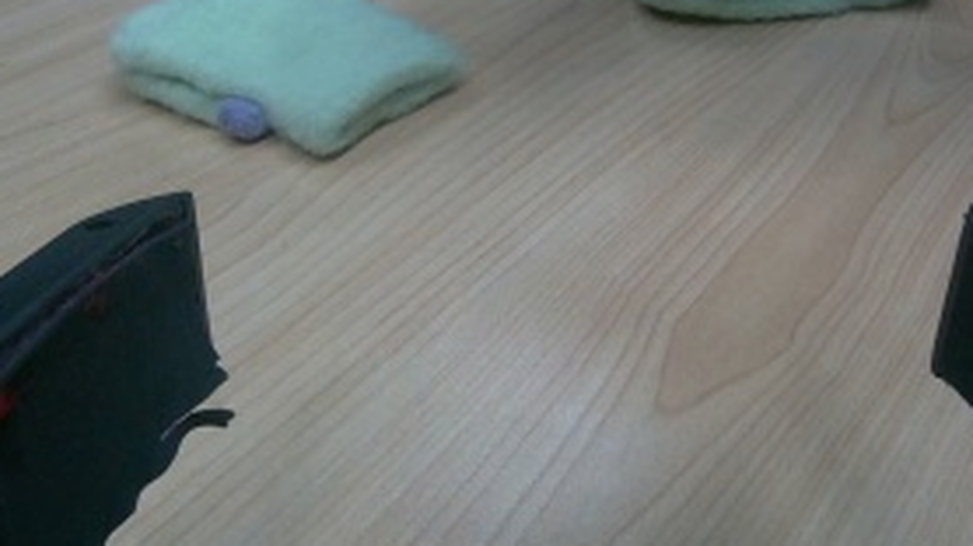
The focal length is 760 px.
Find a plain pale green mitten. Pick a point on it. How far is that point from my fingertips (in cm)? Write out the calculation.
Where the fingertips would meet: pixel (565, 250), depth ≈ 11.4 cm
Plain pale green mitten: pixel (274, 50), depth ≈ 24.7 cm
Forward = object depth - fingertip depth = 24.7 - 11.4 = 13.3 cm
Right of the fingertips ≈ -8.3 cm
Down from the fingertips ≈ -5.6 cm
Total distance = sqrt(forward^2 + right^2 + down^2) = sqrt(13.3^2 + (-8.3)^2 + (-5.6)^2) = 16.6 cm
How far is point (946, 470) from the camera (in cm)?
13.8
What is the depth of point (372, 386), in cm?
16.1
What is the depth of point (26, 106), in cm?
26.6
